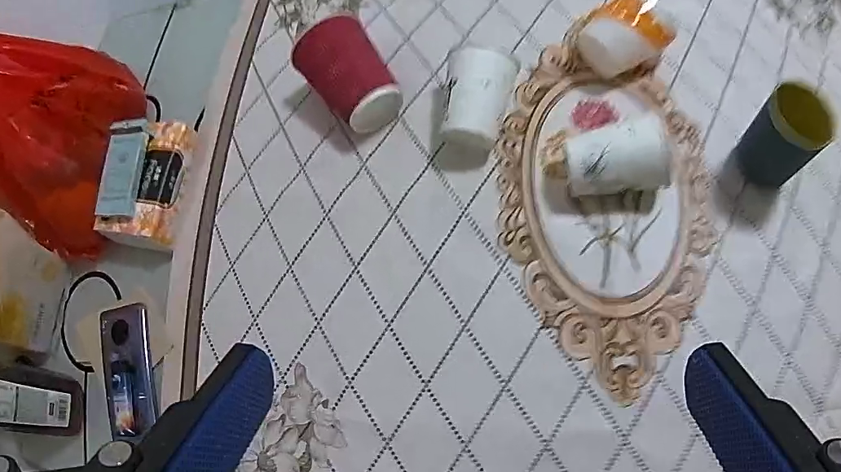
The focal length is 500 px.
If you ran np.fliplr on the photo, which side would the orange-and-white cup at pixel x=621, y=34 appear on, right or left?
left
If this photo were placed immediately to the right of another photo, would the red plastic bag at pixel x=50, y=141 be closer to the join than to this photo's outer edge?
yes
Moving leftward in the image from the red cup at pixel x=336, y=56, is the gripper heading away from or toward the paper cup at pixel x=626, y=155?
away from
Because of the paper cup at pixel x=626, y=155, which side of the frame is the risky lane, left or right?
right
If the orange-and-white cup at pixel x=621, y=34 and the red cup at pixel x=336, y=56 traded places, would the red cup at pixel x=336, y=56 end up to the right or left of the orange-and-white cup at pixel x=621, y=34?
right
